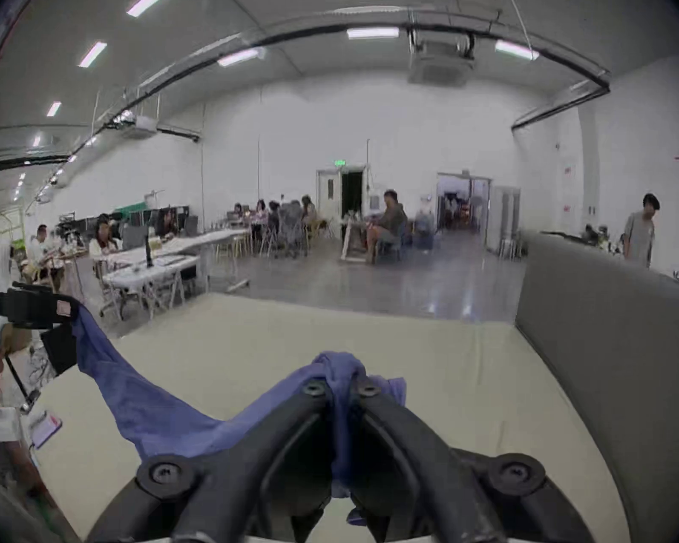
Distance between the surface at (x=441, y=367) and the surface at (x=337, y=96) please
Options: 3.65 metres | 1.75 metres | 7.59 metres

7.59 metres

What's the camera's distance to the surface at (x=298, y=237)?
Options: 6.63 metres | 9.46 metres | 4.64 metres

4.64 metres

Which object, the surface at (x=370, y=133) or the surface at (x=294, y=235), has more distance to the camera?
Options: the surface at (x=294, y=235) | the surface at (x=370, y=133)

the surface at (x=370, y=133)

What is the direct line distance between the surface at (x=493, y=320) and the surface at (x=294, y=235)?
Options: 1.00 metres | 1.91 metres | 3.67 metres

3.67 metres

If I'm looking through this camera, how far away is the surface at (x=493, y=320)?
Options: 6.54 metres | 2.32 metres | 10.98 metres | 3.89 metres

2.32 metres

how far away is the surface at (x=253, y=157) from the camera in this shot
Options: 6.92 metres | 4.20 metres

6.92 metres

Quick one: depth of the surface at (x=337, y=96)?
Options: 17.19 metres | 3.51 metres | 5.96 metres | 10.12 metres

5.96 metres

